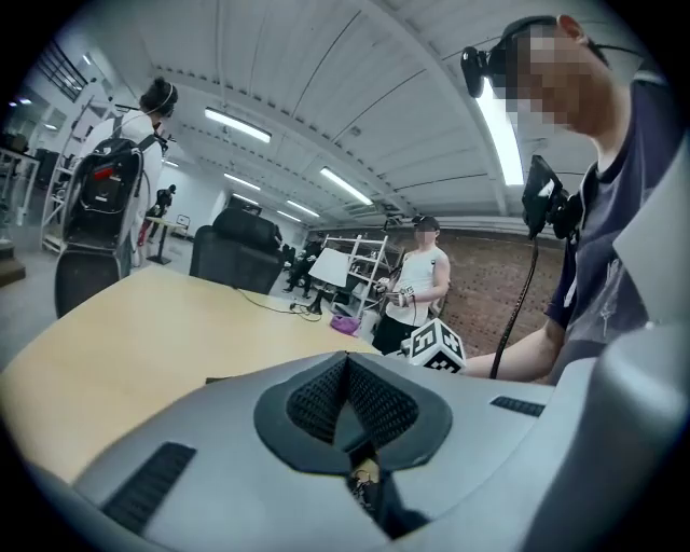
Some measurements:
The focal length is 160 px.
camera to the spot at (306, 204) distance pls
A rough figure will do. Don't use digits. five hundred thirteen centimetres
Give the depth of the spot at (228, 173) relative to the camera. A rough figure will do. Don't use digits. three hundred ninety-six centimetres
From this vantage point, how far off is the spot at (373, 258)? A rough figure will do. Don't use digits. three hundred eighty-two centimetres
depth of the spot at (352, 190)
A rough figure will do. Don't use digits. three hundred six centimetres
Depth check: which is nearer the camera, the spot at (336, 187) or the spot at (230, 362)? the spot at (230, 362)
I'd like the distance from the camera to the spot at (485, 291). A rough figure will do. Don't use digits. two hundred twenty-four centimetres
Compute the norm of the vector from the spot at (352, 190) to the spot at (373, 258). A rough figure will do. Don't use digits. one hundred sixty-one centimetres
